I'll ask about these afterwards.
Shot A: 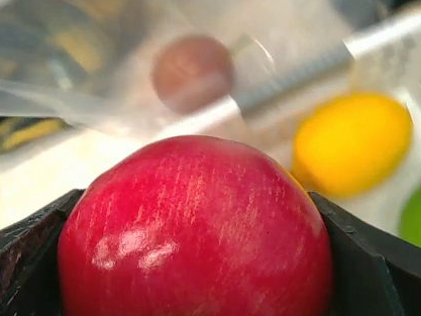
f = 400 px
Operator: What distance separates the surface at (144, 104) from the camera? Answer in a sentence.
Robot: The z-distance from the camera to the surface at (144, 104) is 14.4in.
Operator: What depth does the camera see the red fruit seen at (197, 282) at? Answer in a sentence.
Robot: The camera's distance to the red fruit seen at (197, 282) comes out to 3.3in.
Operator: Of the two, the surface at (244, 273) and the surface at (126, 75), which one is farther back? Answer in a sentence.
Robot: In this photo, of the surface at (244, 273) and the surface at (126, 75), the more distant one is the surface at (126, 75).
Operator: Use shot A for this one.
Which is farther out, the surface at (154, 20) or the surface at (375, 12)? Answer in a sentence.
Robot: For the surface at (154, 20) versus the surface at (375, 12), the deeper object is the surface at (154, 20).
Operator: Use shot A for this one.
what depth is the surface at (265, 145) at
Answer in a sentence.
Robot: The surface at (265, 145) lies at roughly 11.7in from the camera.
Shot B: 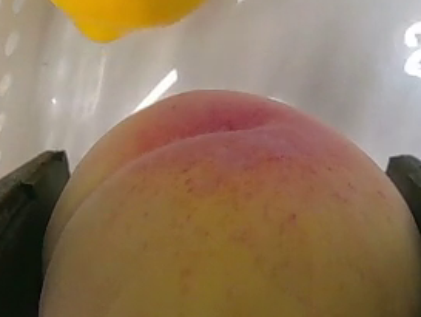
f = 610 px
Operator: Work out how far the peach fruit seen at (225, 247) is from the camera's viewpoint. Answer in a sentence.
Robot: The peach fruit seen at (225, 247) appears at a camera distance of 3.6in.
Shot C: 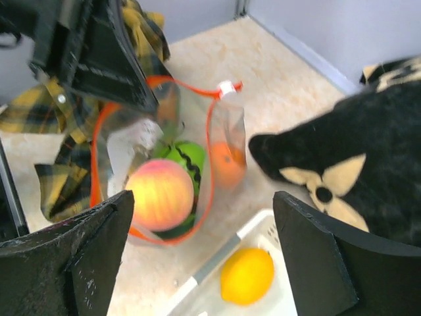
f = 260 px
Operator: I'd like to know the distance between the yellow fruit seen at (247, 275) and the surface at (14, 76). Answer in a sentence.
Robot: The distance from the yellow fruit seen at (247, 275) to the surface at (14, 76) is 25.8in.
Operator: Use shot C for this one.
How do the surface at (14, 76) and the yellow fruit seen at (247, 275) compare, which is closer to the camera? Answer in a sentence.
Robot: Comparing the surface at (14, 76) and the yellow fruit seen at (247, 275), the smaller distance from the camera belongs to the yellow fruit seen at (247, 275).
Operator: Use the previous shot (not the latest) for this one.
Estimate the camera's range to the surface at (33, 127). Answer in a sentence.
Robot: The surface at (33, 127) has a depth from the camera of 9.5in.
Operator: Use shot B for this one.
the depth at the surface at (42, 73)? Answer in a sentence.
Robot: In camera coordinates, the surface at (42, 73) has a depth of 9.2in.
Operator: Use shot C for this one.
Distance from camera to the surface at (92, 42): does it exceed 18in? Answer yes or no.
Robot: No
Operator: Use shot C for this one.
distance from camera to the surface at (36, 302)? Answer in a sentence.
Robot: The surface at (36, 302) lies at roughly 2.5in from the camera.
